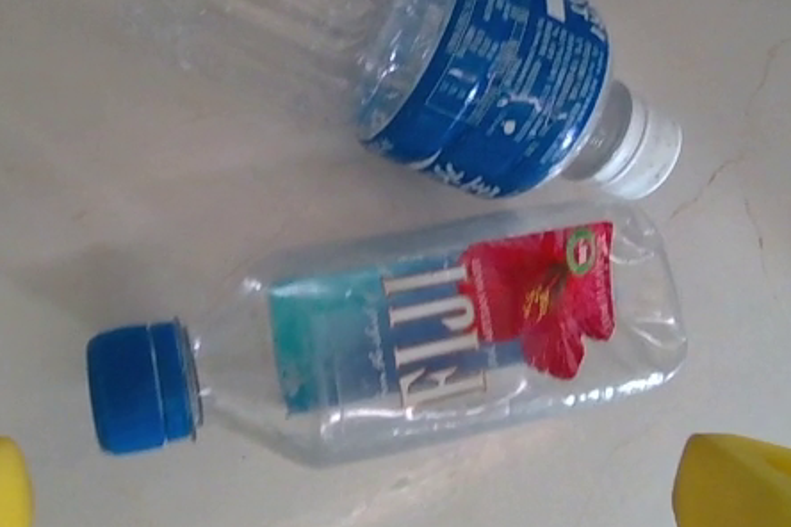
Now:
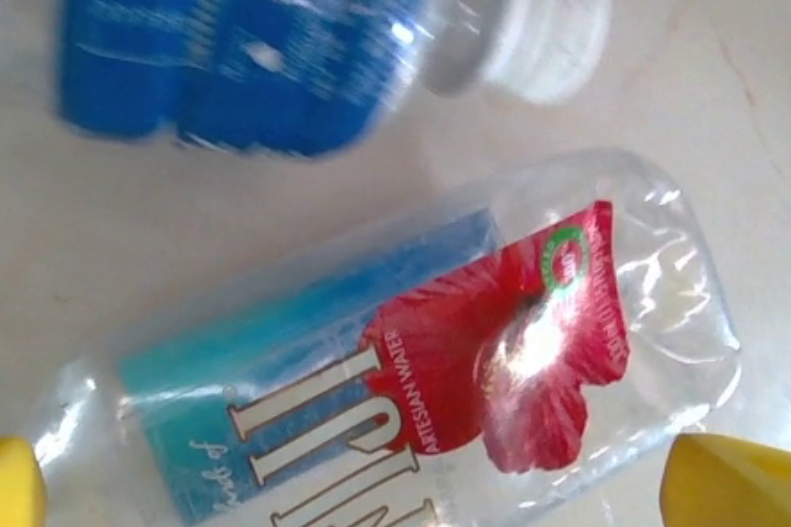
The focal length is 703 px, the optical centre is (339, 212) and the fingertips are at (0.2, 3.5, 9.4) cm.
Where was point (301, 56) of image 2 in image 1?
[527, 131]
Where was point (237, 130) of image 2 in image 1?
[473, 167]
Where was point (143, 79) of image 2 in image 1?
[441, 125]
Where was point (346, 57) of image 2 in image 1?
[549, 137]
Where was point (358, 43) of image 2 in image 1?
[558, 132]
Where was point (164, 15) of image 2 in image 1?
[468, 94]
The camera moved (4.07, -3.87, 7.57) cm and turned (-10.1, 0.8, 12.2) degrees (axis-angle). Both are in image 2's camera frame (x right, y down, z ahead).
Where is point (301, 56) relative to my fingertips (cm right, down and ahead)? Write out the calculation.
Match in image 1: (527, 131)
Lens distortion: small
Without the rotation = (527, 131) rotated by (10.1, -0.8, -12.2) degrees = (489, -36)
Shift in x = 489 - 301 = 188 px
Pixels from centre = 489 - 339 = 150 px
Depth = (focal length * move right - pixels from centre * move ahead) / shift = (703 * 4.07 - 150 * 7.57) / 188 = (2861.21 - 1135.5) / 188 = 1725.71 / 188 = 9.2 cm
Right of the camera = (x - centre x) * depth / focal length = (301 - 339) * 9.2 / 703 = -0.5 cm
Down from the camera = (y - centre y) * depth / focal length = (56 - 212) * 9.2 / 703 = -2.0 cm
Offset = (right, down, depth) - fingertips = (-0.5, -2.0, 9.2) - (0.2, 3.5, 9.4) = (-0.7, -5.5, -0.2) cm
Between the fingers? no
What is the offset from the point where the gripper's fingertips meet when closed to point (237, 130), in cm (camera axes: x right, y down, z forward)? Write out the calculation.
Match in image 1: (473, 167)
Lens distortion: small
Without the rotation = (473, 167) rotated by (10.1, -0.8, -12.2) degrees = (441, 14)
Shift in x = 441 - 237 = 204 px
Pixels from centre = 441 - 339 = 102 px
Depth = (focal length * move right - pixels from centre * move ahead) / shift = (703 * 4.07 - 102 * 7.57) / 204 = (2861.21 - 772.14) / 204 = 2089.07 / 204 = 10.2 cm
Right of the camera = (x - centre x) * depth / focal length = (237 - 339) * 10.2 / 703 = -1.5 cm
Down from the camera = (y - centre y) * depth / focal length = (130 - 212) * 10.2 / 703 = -1.2 cm
Offset = (right, down, depth) - fingertips = (-1.5, -1.2, 10.2) - (0.2, 3.5, 9.4) = (-1.7, -4.7, 0.8) cm
Between the fingers? no
